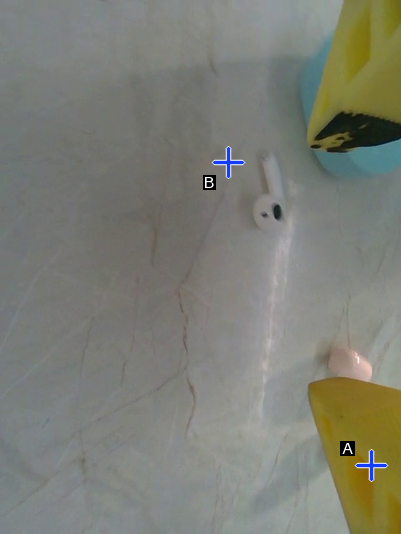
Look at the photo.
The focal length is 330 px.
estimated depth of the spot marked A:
6.1 cm
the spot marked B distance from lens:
13.9 cm
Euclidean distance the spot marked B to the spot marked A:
11.6 cm
